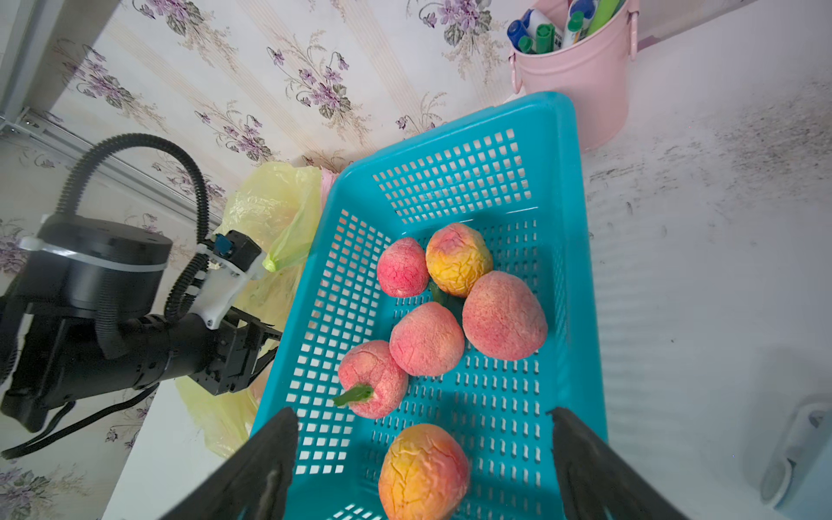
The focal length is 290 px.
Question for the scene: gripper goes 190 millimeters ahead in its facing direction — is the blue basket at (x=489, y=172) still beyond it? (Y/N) Y
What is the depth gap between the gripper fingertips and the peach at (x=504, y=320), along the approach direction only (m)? 0.118 meters
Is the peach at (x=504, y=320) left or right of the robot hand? right
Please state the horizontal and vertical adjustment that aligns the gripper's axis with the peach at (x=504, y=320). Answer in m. right by 0.064 meters, down by 0.052 meters
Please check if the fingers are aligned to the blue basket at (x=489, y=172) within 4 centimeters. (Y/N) N
